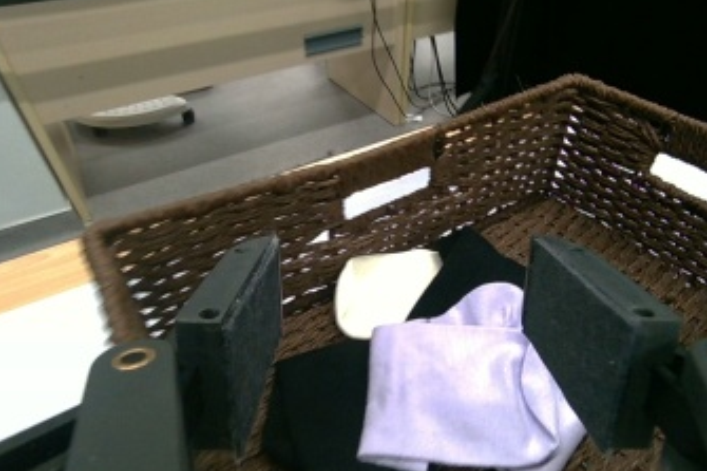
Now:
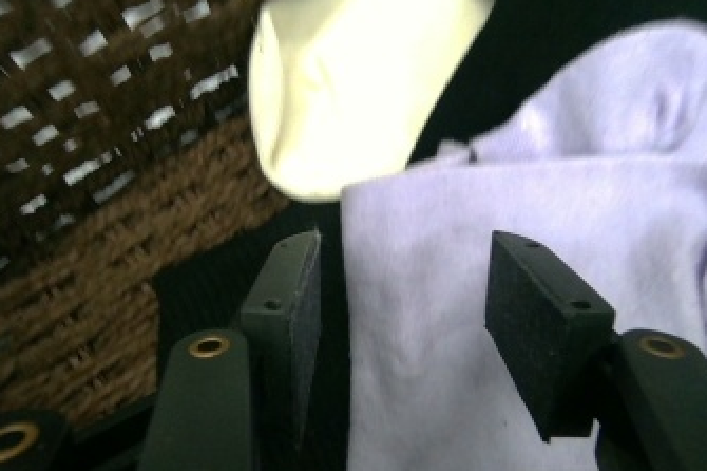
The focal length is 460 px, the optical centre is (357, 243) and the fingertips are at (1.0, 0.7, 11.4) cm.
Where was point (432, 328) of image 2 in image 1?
[405, 383]
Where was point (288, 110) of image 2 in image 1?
[352, 301]
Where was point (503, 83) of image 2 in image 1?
[443, 298]
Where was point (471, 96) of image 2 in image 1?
[431, 301]
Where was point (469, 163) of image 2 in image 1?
[426, 322]
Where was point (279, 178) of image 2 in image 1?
[345, 328]
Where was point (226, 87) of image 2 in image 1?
[321, 292]
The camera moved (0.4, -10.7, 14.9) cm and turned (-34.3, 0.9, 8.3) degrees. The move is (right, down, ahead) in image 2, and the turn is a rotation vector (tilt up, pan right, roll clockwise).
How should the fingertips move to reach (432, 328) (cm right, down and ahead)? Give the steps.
Match in image 1: (405, 383)
Lens distortion: small
Corrected for the turn = (405, 383) rotated by (34.3, -0.9, -8.3) degrees = (397, 92)
Shift in y = 92 - 328 = -236 px
Pixels from centre = 92 - 243 = -151 px
Depth = (focal length * move down - pixels from centre * move ahead) / shift = (460 * (-10.7) - (-151) * 14.9) / (-236) = (-4922 - (-2249.9)) / (-236) = -2672.1 / (-236) = 11.3 cm
Right of the camera = (x - centre x) * depth / focal length = (432 - 357) * 11.3 / 460 = 1.8 cm
Down from the camera = (y - centre y) * depth / focal length = (328 - 243) * 11.3 / 460 = 2.1 cm
From the fingertips = (right, down, depth) - fingertips = (1.8, 2.1, 11.3) - (1.0, 0.7, 11.4) = (0.8, 1.4, -0.1) cm
Would closing now pinch that exact spot? maybe
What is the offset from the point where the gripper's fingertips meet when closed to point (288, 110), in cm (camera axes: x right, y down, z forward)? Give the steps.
Match in image 1: (352, 301)
Lens distortion: small
Corrected for the turn = (352, 301) rotated by (34.3, -0.9, -8.3) degrees = (331, 9)
Shift in y = 9 - 110 = -101 px
Pixels from centre = 9 - 243 = -234 px
Depth = (focal length * move down - pixels from centre * move ahead) / shift = (460 * (-10.7) - (-234) * 14.9) / (-101) = (-4922 - (-3486.6)) / (-101) = -1435.4 / (-101) = 14.2 cm
Right of the camera = (x - centre x) * depth / focal length = (288 - 357) * 14.2 / 460 = -2.1 cm
Down from the camera = (y - centre y) * depth / focal length = (110 - 243) * 14.2 / 460 = -4.1 cm
From the fingertips = (right, down, depth) - fingertips = (-2.1, -4.1, 14.2) - (1.0, 0.7, 11.4) = (-3.1, -4.8, 2.8) cm
Would closing now pinch that exact spot? no
